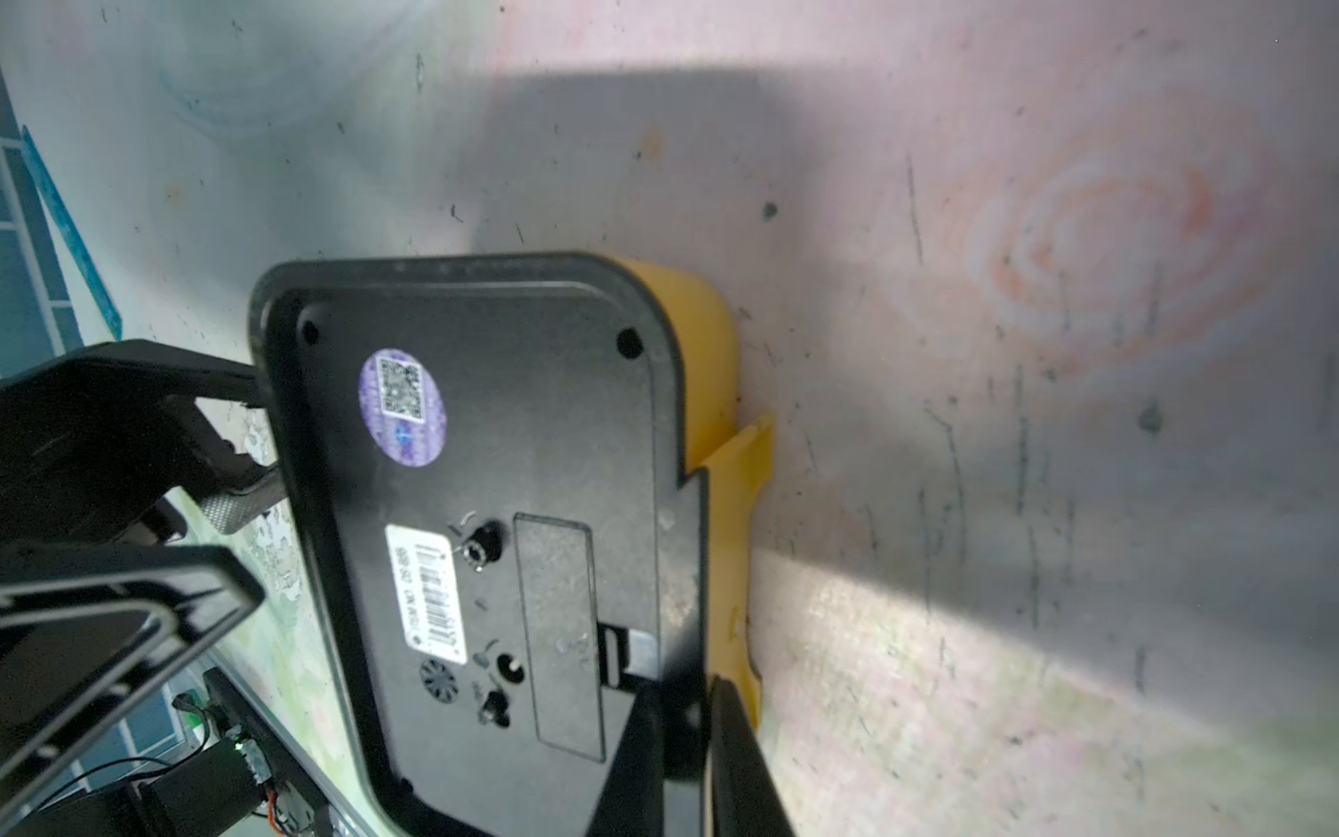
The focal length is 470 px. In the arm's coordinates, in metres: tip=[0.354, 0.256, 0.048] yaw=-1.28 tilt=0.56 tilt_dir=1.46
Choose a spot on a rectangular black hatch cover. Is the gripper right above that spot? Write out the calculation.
Rectangular black hatch cover: at (556, 630)
Spot straight below the gripper: (745, 606)
Error right in the picture ≈ -0.031 m
Error up in the picture ≈ 0.004 m
Picture right, in the arm's axes = (cos(yaw), sin(yaw)) = (cos(-1.28), sin(-1.28)) = (0.287, -0.958)
Picture up, in the arm's axes = (-sin(yaw), cos(yaw)) = (0.958, 0.287)
Move = error right × picture right + error up × picture up = -0.031 × (0.287, -0.958) + 0.004 × (0.958, 0.287) = (-0.005, 0.031) m
Goal = tip + move = (0.354, 0.256) + (-0.005, 0.031) = (0.349, 0.287) m
Length of the move = √((-0.005)² + 0.031²) = 0.031 m
Lined up (within 0.02 m)? 0.031 ≥ 0.02, so no
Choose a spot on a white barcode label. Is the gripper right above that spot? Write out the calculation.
White barcode label: at (431, 586)
Spot straight below the gripper: (745, 606)
Error right in the picture ≈ -0.068 m
Error up in the picture ≈ 0.007 m
Picture right, in the arm's axes = (cos(yaw), sin(yaw)) = (cos(-1.28), sin(-1.28)) = (0.287, -0.958)
Picture up, in the arm's axes = (-sin(yaw), cos(yaw)) = (0.958, 0.287)
Move = error right × picture right + error up × picture up = -0.068 × (0.287, -0.958) + 0.007 × (0.958, 0.287) = (-0.013, 0.067) m
Goal = tip + move = (0.354, 0.256) + (-0.013, 0.067) = (0.341, 0.323) m
Length of the move = √((-0.013)² + 0.067²) = 0.068 m
Lined up (within 0.02 m)? 0.068 ≥ 0.02, so no
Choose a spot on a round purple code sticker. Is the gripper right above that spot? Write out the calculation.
Round purple code sticker: at (401, 406)
Spot straight below the gripper: (745, 606)
Error right in the picture ≈ -0.067 m
Error up in the picture ≈ 0.050 m
Picture right, in the arm's axes = (cos(yaw), sin(yaw)) = (cos(-1.28), sin(-1.28)) = (0.287, -0.958)
Picture up, in the arm's axes = (-sin(yaw), cos(yaw)) = (0.958, 0.287)
Move = error right × picture right + error up × picture up = -0.067 × (0.287, -0.958) + 0.050 × (0.958, 0.287) = (0.029, 0.079) m
Goal = tip + move = (0.354, 0.256) + (0.029, 0.079) = (0.383, 0.335) m
Length of the move = √(0.029² + 0.079²) = 0.084 m
Lined up (within 0.02 m)? 0.084 ≥ 0.02, so no
